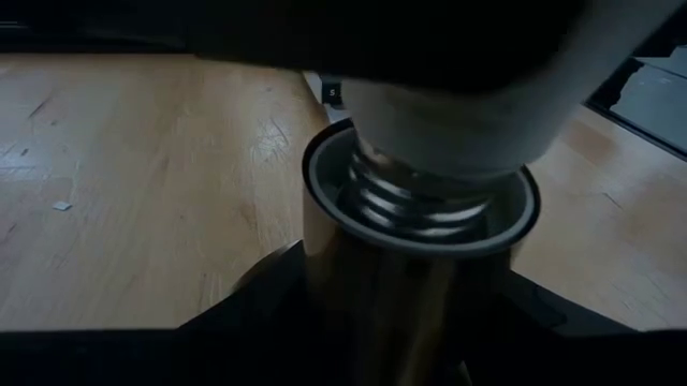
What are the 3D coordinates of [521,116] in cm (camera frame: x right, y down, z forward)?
(2.4, -1.1, 4.8)

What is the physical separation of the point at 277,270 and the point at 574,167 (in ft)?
0.618

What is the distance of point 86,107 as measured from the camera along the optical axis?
8.09 inches

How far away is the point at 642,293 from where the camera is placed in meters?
0.130

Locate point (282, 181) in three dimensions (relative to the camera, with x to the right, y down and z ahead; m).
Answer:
(-0.030, -0.007, 0.166)

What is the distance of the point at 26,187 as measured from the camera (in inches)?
5.87

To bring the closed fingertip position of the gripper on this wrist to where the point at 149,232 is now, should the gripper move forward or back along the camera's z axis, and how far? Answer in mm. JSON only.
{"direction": "forward", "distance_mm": 26}

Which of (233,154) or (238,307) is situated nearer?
(238,307)

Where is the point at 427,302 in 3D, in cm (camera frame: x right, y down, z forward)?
(1.5, 1.9, 6.3)

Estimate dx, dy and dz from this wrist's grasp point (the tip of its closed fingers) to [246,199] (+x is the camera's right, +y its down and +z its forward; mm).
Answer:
(-54, -17, 44)

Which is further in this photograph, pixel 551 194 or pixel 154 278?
pixel 551 194

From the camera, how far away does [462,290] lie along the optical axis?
63mm

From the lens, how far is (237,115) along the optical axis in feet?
0.697

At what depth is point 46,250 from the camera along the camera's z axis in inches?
4.92

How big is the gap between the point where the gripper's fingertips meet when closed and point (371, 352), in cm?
3.9

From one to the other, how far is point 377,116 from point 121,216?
132 millimetres

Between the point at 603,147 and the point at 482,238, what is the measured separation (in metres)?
0.213

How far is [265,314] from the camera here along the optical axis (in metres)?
0.062

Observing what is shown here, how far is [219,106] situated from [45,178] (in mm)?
98

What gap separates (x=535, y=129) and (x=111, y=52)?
324mm

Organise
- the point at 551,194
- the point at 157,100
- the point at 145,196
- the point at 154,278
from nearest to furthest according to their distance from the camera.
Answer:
the point at 154,278 → the point at 145,196 → the point at 551,194 → the point at 157,100

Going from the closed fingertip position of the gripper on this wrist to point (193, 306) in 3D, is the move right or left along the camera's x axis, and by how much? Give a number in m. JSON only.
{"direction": "left", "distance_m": 0.060}

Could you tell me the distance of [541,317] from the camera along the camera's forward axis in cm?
6.2

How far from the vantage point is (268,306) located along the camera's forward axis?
65 millimetres

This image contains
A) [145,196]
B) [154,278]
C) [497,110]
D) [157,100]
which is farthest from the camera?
[157,100]

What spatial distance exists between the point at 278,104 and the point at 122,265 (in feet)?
0.462

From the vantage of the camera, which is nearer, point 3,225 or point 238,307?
point 238,307
